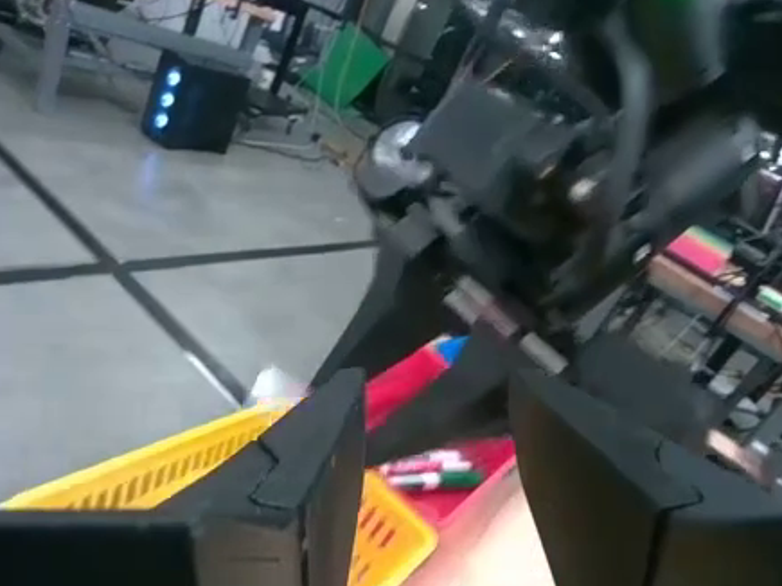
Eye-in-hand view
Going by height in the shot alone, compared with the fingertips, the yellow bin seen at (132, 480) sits lower.
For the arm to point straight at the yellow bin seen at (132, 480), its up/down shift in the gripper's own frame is 106 millimeters down.
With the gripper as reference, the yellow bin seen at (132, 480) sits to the left.
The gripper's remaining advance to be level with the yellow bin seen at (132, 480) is 111 millimeters.
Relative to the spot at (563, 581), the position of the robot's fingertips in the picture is higher.
